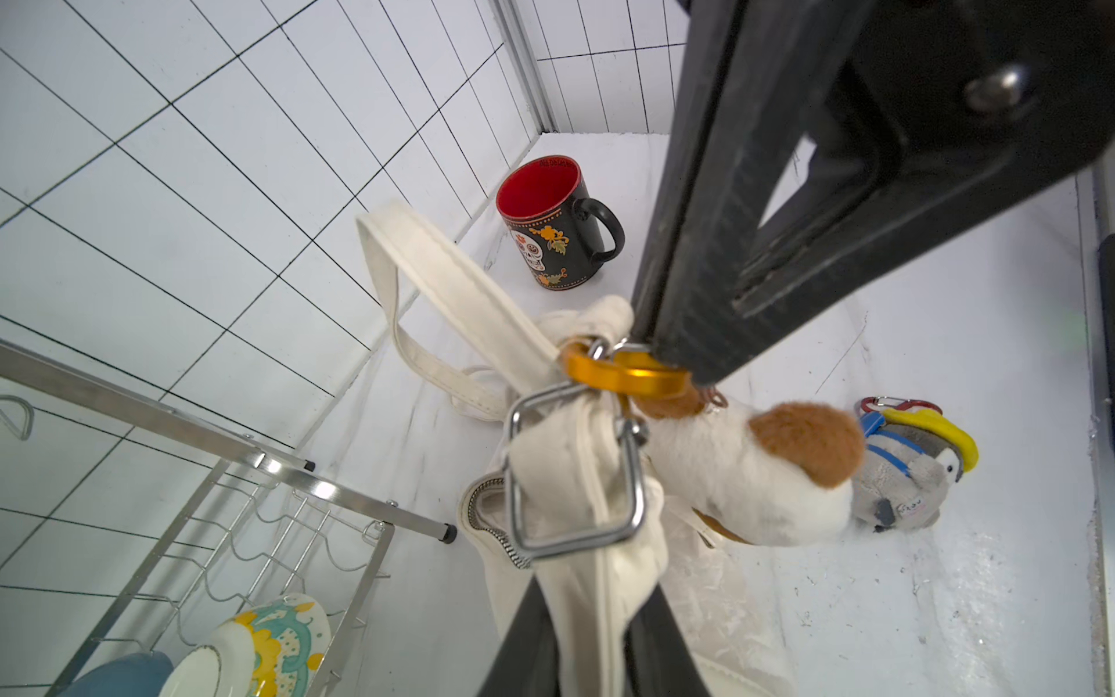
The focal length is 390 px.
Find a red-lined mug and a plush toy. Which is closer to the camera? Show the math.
Red-lined mug: pixel (536, 190), depth ≈ 47.5 cm
Plush toy: pixel (919, 456), depth ≈ 24.4 cm
Comparison: 24.4 < 47.5
Closer to the camera: plush toy
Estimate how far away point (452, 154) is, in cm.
60.2
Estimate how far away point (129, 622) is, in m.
0.386
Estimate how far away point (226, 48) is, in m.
0.374
